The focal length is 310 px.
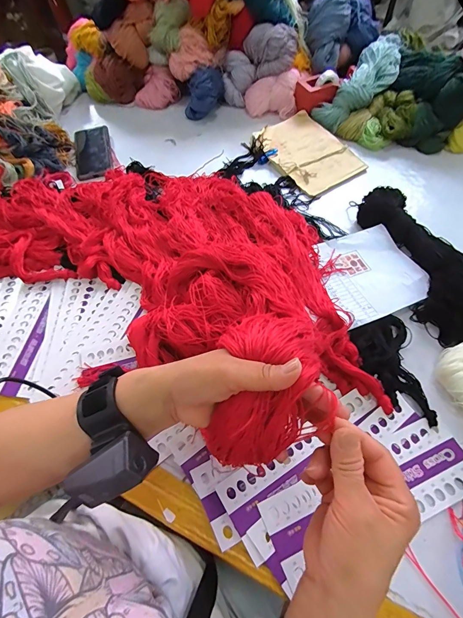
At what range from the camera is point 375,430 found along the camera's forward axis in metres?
0.380

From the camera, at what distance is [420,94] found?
63.4cm

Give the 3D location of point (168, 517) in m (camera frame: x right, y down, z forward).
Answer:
(-0.070, 0.231, 0.345)

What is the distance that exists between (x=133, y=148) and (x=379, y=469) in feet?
2.408

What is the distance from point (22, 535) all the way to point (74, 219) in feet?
1.566

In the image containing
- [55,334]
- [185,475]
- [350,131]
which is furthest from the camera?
[350,131]

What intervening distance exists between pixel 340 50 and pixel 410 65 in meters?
0.170

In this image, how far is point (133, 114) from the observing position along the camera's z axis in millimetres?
779

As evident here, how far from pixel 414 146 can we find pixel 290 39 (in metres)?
0.346

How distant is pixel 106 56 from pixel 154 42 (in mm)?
121

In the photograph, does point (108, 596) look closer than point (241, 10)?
Yes

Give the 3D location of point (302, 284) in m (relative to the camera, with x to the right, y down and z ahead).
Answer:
(0.101, -0.034, 0.446)

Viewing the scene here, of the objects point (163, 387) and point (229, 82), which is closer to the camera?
point (163, 387)

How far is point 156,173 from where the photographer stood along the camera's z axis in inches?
24.67

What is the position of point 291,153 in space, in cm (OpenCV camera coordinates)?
(12.3, -31.7, 64.4)

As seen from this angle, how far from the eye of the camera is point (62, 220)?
533mm

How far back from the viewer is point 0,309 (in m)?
0.502

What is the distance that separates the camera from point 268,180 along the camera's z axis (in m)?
0.644

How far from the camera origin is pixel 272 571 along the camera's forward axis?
315 millimetres

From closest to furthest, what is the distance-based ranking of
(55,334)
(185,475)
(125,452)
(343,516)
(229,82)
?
(343,516) → (125,452) → (185,475) → (55,334) → (229,82)

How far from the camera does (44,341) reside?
46.3 cm

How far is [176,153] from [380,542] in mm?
738

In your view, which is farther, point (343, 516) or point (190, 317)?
point (190, 317)
